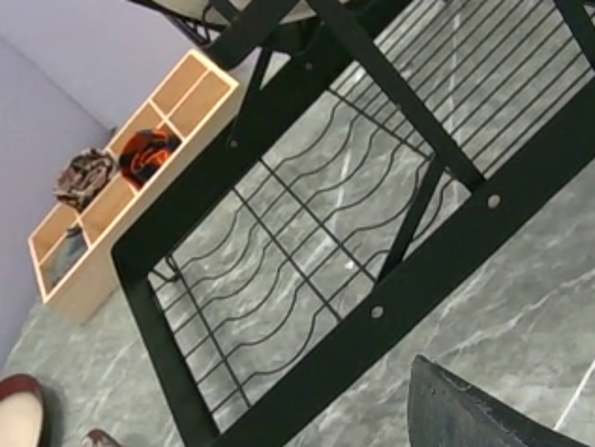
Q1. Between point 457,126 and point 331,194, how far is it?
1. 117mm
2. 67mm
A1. 1.

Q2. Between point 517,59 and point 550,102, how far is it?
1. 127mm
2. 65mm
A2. 2.

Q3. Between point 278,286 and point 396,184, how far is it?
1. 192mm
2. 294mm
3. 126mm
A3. 3.

